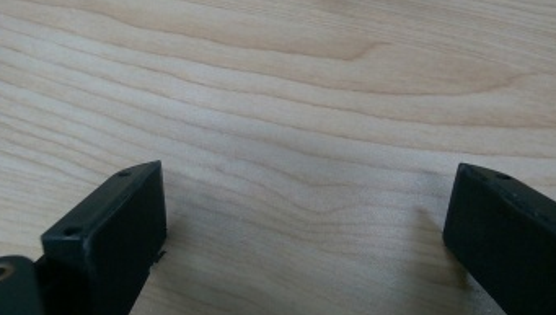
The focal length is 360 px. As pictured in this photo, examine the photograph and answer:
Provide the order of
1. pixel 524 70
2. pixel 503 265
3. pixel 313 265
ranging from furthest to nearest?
pixel 524 70, pixel 313 265, pixel 503 265

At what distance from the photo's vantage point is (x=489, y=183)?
7.7cm

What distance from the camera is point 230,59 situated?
0.13m

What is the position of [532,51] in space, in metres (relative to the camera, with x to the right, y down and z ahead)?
(0.097, -0.040, 0.137)

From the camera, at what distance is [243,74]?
0.13 m

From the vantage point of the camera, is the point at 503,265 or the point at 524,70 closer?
the point at 503,265

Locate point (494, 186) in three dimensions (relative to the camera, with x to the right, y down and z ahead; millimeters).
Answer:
(46, 6, 75)

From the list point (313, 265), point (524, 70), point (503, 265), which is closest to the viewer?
point (503, 265)

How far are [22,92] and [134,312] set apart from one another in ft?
0.30

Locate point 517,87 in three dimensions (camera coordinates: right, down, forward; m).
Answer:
(0.086, -0.025, 0.129)

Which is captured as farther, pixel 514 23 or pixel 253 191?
pixel 514 23

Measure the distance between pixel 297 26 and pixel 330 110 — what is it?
42mm

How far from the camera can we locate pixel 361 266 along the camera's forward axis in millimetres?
96

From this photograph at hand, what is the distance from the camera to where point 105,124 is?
11.9 cm

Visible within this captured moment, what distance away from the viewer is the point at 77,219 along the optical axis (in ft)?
0.20

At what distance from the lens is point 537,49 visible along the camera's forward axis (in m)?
0.14

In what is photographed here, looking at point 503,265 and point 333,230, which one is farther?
point 333,230

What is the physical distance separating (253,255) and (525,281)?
6.2cm

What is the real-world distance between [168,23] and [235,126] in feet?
0.19

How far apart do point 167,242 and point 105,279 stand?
4.0cm

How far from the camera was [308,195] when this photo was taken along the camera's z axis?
0.350ft

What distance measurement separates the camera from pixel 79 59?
0.437ft

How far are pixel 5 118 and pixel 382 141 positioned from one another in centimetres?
12.8
